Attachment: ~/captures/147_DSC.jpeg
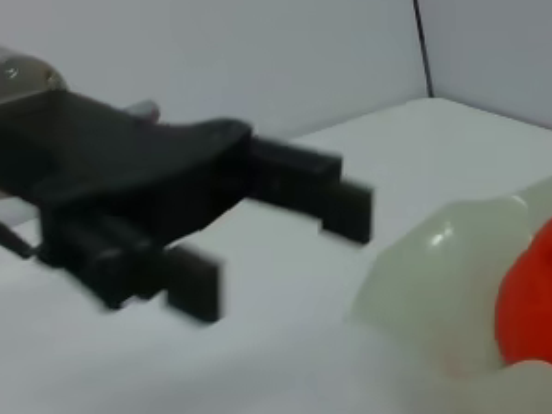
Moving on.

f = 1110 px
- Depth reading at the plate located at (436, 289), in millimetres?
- about 551 millimetres
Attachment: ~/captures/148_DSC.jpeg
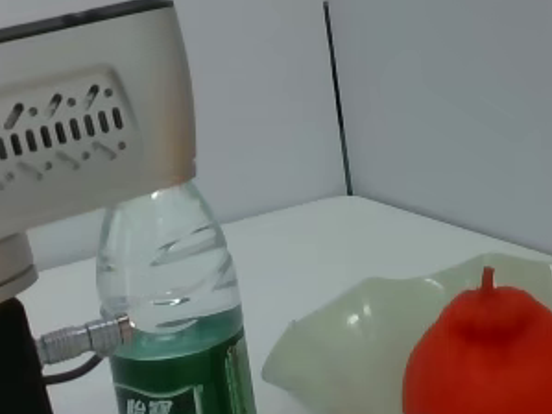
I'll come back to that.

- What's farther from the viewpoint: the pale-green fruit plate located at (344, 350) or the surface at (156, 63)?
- the pale-green fruit plate located at (344, 350)
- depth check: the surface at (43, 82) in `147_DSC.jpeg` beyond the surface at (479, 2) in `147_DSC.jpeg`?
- no
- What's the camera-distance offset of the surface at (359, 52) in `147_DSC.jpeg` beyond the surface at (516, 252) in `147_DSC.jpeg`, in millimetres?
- about 399 millimetres
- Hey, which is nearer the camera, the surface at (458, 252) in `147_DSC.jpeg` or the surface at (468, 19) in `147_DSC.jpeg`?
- the surface at (458, 252) in `147_DSC.jpeg`
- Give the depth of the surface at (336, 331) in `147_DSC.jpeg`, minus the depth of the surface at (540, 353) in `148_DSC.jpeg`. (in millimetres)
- 113 millimetres
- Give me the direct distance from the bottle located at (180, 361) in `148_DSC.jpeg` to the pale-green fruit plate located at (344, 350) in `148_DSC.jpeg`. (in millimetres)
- about 124 millimetres
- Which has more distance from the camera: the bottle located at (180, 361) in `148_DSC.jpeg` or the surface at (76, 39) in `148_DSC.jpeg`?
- the bottle located at (180, 361) in `148_DSC.jpeg`
